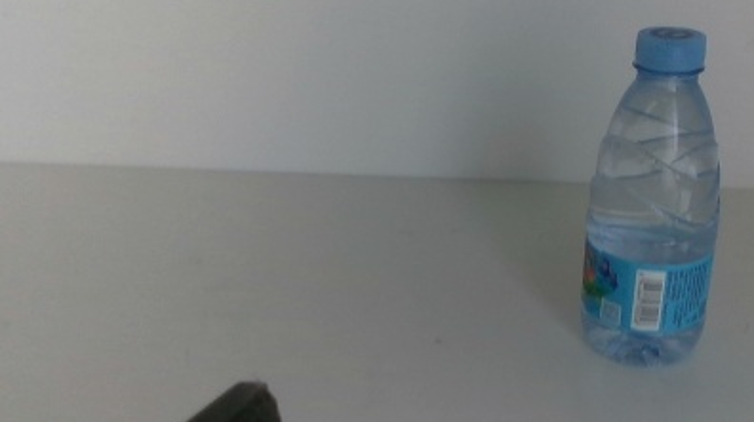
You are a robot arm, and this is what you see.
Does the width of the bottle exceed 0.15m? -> No
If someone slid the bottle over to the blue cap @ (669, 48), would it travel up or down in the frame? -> up
